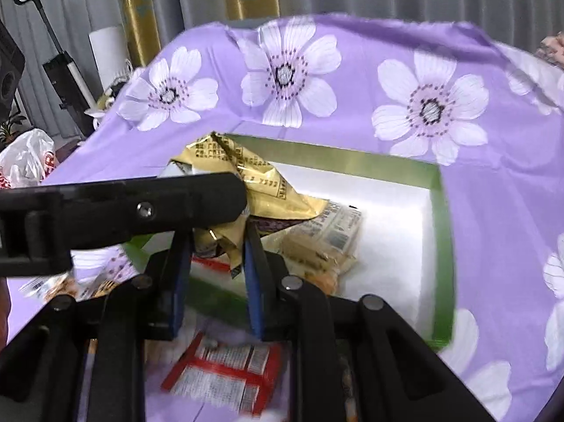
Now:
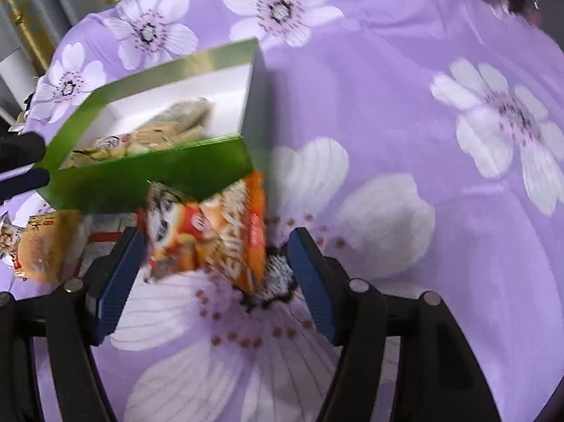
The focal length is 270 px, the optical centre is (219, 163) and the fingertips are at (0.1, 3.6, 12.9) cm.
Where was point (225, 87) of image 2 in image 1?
[384, 200]
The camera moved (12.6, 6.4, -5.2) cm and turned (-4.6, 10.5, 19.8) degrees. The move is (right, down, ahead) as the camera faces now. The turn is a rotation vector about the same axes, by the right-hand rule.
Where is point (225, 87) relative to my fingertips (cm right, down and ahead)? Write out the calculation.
In image 1: (384, 200)
Lens distortion: too large to triangulate
Depth by eye ≈ 35.9 cm
Right of the camera ≈ 0.9 cm
Down from the camera ≈ -10.3 cm
From the fingertips = (right, down, depth) − fingertips = (0.9, -10.3, 35.9) − (0.1, 3.6, 12.9) = (0.8, -13.9, 23.0) cm
Would the fingertips close on that exact spot? no
